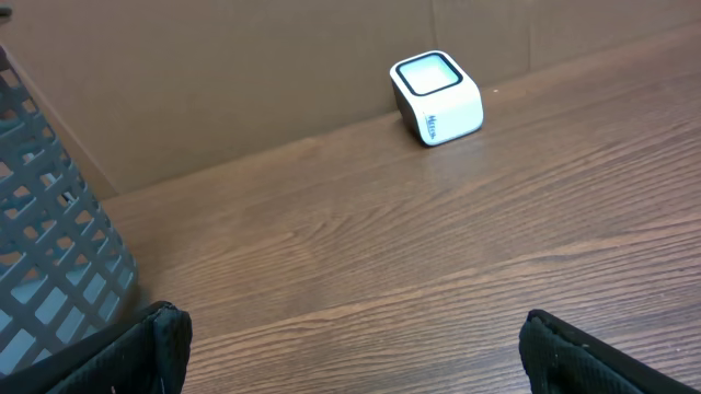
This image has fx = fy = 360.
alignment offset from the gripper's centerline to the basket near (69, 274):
left 0.223 metres, then down 0.104 metres
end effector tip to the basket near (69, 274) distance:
0.289 metres
